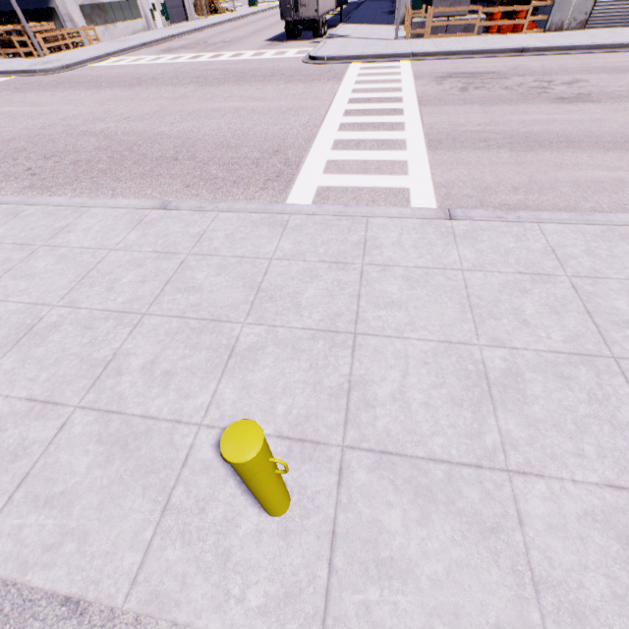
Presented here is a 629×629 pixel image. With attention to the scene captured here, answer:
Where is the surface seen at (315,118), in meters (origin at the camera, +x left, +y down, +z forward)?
(-0.05, -6.17, 9.89)

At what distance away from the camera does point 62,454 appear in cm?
276

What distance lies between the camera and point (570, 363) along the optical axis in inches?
122

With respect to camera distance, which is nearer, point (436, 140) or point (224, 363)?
point (224, 363)

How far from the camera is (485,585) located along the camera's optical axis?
202cm

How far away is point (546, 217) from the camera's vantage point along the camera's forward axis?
4816 millimetres

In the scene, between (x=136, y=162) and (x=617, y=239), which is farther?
(x=136, y=162)

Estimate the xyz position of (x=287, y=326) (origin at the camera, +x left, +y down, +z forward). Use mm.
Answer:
(312, 142, 3627)

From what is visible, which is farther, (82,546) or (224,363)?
(224,363)

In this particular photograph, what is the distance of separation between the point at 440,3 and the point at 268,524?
82.0ft

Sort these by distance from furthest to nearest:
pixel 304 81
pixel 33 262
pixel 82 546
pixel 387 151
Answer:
pixel 304 81, pixel 387 151, pixel 33 262, pixel 82 546

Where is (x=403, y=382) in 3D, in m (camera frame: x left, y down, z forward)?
(-0.86, 0.66, 3.05)

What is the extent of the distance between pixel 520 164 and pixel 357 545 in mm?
7873

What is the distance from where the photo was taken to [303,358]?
130 inches

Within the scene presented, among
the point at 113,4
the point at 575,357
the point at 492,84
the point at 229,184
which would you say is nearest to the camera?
the point at 575,357

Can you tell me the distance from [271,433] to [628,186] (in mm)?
7815

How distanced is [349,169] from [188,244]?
416 centimetres

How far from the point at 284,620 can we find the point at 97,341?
328cm

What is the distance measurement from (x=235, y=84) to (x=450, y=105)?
31.4 feet

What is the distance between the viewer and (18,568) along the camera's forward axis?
7.27 feet

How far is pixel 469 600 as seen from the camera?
1.98 metres

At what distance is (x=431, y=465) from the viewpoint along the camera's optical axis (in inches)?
99.4

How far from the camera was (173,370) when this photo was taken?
130 inches
